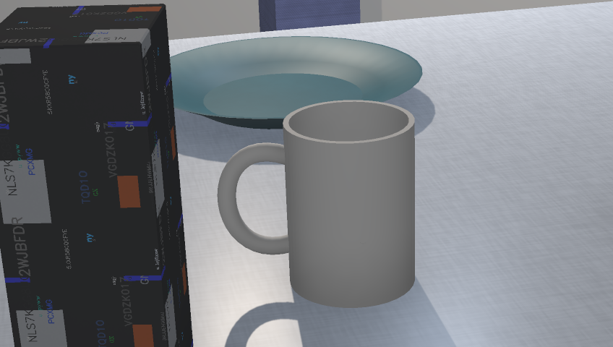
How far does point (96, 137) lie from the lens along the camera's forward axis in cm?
46.7

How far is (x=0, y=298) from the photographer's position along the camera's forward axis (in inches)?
24.97

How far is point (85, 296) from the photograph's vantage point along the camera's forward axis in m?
0.494

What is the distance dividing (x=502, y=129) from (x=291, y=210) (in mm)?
294

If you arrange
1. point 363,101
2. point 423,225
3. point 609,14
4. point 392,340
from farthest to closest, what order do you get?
1. point 609,14
2. point 423,225
3. point 363,101
4. point 392,340

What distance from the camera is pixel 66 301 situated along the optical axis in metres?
0.495

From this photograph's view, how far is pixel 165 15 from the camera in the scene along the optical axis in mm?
512

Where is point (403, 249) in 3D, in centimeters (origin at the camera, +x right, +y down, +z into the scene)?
(5.1, 4.0, 61.1)

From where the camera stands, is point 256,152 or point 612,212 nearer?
point 256,152

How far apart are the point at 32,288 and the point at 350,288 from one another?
17.9 centimetres

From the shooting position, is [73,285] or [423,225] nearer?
[73,285]

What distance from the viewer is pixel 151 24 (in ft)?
1.574

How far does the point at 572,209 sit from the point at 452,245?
0.091 metres

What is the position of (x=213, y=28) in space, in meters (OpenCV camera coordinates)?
(-0.305, -0.476, 3.824)

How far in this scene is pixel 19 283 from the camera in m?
0.492

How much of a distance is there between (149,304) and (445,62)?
58.1 centimetres

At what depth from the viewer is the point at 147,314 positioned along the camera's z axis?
496mm

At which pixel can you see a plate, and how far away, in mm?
(285, 76), 984 mm
